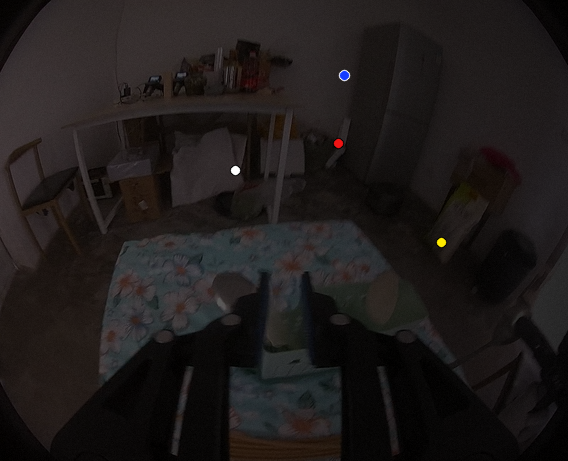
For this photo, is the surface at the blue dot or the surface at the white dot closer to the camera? Between the surface at the white dot and the surface at the blue dot, the nearer to the camera turns out to be the surface at the white dot.
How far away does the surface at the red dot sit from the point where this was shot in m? Measured from the camera, the surface at the red dot is 2.07 meters away.
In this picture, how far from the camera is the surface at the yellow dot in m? From the viewpoint of this photo, the surface at the yellow dot is 1.20 meters away.
